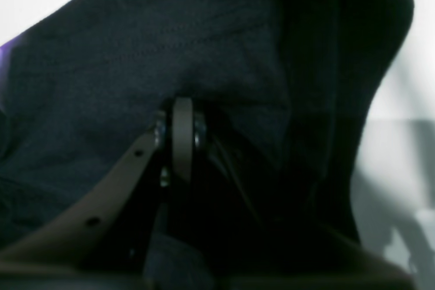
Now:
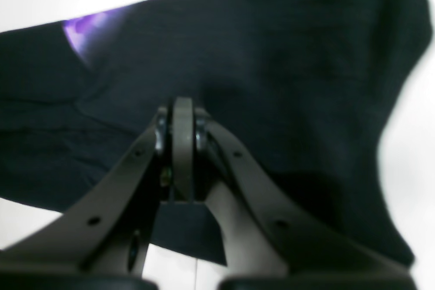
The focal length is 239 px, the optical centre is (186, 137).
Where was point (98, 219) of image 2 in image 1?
on the gripper
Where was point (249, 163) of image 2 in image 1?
on the gripper
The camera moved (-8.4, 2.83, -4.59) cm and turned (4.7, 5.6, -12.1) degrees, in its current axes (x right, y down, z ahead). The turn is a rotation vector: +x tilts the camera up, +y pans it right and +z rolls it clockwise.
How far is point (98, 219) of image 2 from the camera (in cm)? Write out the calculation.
Same point in image 1: it moves with the camera, so can't triangulate
Depth: about 5.9 cm
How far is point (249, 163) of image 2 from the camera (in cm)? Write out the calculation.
Same point in image 1: it moves with the camera, so can't triangulate
Depth: about 7.9 cm
